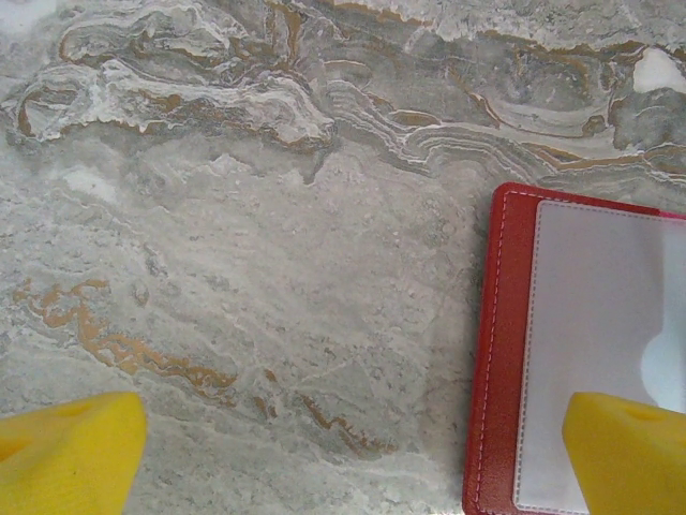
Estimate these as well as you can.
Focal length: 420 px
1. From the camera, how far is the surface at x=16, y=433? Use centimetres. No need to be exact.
About 7 cm from the camera.
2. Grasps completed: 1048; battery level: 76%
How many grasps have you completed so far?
1048 grasps
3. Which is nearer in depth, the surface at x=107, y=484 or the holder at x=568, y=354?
That's the surface at x=107, y=484.
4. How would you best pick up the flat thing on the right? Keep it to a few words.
Pinch it gently by an edge.
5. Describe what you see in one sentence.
A red stitched item with a translucent panel lies on a grey marbled surface with white and brown veins, and my two yellow gripper fingers show at the bottom of the view.
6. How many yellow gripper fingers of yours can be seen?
Two of my yellow fingers are visible.
